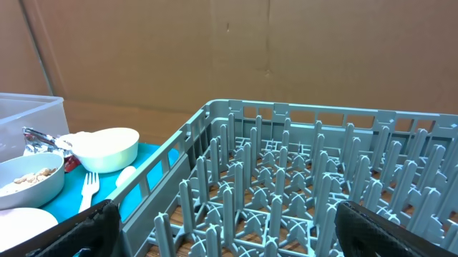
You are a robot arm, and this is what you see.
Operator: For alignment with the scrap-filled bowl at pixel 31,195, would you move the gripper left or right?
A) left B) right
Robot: A
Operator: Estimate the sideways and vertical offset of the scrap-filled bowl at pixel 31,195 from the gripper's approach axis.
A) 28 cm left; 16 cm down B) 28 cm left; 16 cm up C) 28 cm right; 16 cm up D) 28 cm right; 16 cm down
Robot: A
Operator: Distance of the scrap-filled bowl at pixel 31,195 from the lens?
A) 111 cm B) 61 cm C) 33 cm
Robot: C
